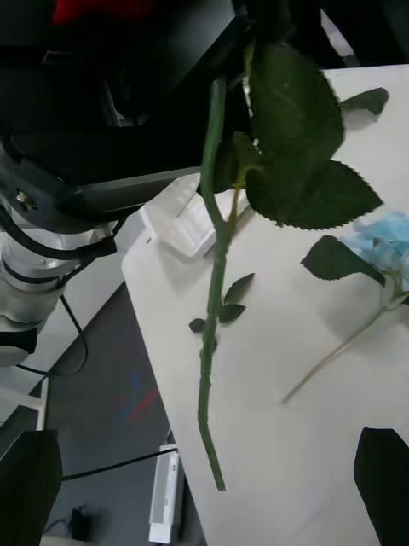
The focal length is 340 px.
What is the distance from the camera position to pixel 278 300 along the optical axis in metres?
0.525

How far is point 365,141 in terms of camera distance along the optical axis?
21.77 inches

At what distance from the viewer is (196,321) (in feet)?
2.076

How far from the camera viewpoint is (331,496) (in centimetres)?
34.4

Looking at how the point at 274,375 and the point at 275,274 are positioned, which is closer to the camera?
the point at 274,375

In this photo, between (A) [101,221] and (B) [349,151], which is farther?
(B) [349,151]

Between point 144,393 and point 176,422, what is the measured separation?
149.1 cm

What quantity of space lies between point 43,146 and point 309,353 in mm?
404

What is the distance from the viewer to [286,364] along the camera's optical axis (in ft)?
1.501

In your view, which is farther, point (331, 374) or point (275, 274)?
point (275, 274)

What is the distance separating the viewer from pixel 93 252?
0.690ft

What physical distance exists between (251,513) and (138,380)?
1759mm

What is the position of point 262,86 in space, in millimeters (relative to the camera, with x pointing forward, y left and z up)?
(123, -23, 69)

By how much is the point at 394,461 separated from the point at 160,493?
1562mm

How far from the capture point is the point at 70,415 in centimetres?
247.5

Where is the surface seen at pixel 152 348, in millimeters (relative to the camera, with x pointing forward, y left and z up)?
(709, 100, -157)

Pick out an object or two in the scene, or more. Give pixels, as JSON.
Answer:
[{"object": "stem", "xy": [213, 324]}]

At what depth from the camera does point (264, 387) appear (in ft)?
1.523
